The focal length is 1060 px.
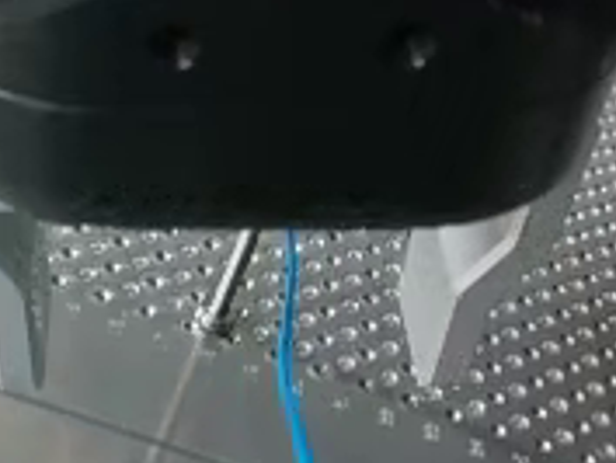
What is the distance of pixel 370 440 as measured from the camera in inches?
17.08

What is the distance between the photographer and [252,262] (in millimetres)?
499

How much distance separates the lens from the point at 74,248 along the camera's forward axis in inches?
18.14

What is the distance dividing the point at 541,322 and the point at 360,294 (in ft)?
0.322

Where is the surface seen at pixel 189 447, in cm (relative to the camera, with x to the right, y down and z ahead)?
(-4.4, 8.2, 39.5)

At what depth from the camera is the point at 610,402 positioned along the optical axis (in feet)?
1.687

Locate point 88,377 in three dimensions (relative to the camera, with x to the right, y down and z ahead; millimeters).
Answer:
(-85, 57, 403)

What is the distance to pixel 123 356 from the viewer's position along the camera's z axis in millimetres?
419

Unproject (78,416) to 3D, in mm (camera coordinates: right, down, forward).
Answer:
(-85, 69, 386)

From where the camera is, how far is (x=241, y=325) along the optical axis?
46.2 cm

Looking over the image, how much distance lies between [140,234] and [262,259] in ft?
0.197

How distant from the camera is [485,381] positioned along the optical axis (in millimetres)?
492

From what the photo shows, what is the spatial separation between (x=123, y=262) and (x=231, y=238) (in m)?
0.063

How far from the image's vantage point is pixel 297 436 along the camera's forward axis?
16.26 inches

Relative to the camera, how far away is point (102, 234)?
475 mm
